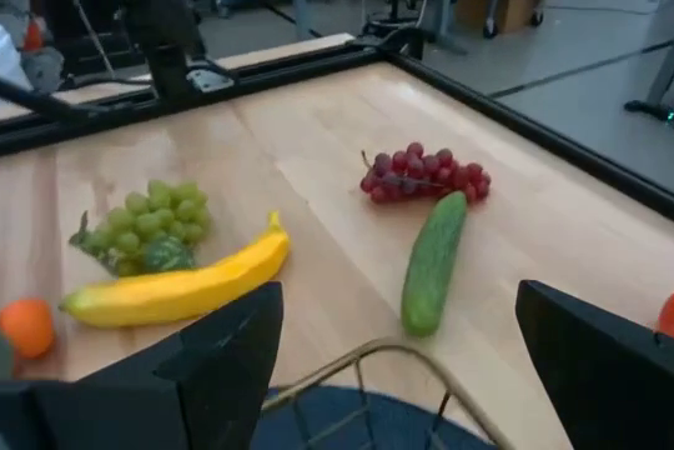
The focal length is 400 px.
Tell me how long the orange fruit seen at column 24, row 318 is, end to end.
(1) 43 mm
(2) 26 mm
(1) 43 mm
